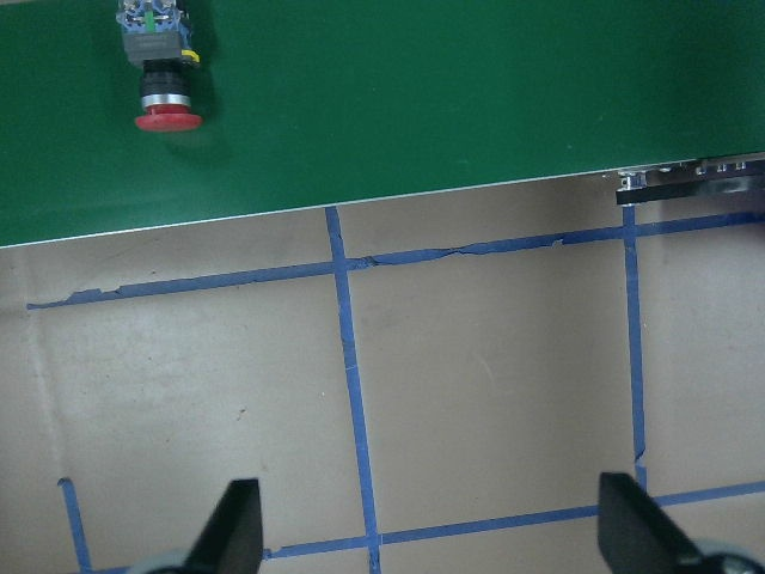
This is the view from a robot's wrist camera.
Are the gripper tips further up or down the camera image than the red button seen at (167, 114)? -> down
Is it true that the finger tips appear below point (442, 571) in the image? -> no
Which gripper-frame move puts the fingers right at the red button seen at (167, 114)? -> 14.5 centimetres left, 14.2 centimetres up, 19.5 centimetres forward
